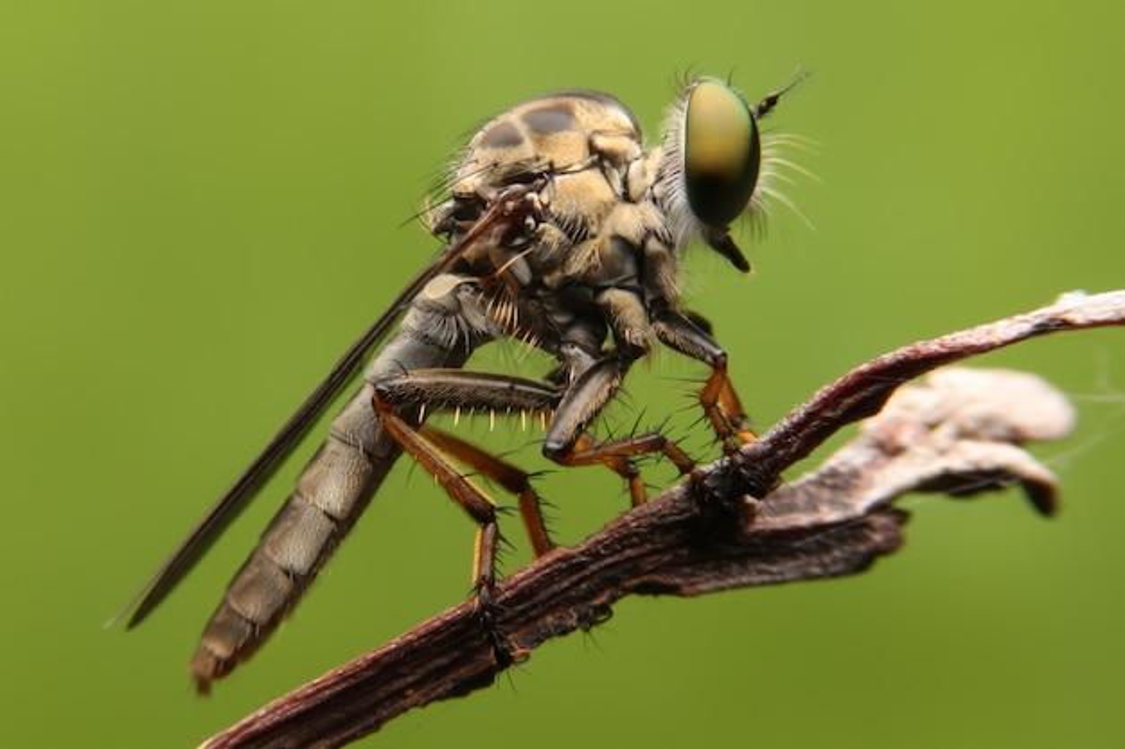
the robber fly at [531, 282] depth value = 3.8 centimetres
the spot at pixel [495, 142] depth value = 3.8 centimetres
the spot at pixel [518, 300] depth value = 3.8 centimetres
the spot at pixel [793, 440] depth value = 2.9 centimetres
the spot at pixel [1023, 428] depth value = 3.1 centimetres
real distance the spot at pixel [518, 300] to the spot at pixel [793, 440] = 1.0 centimetres
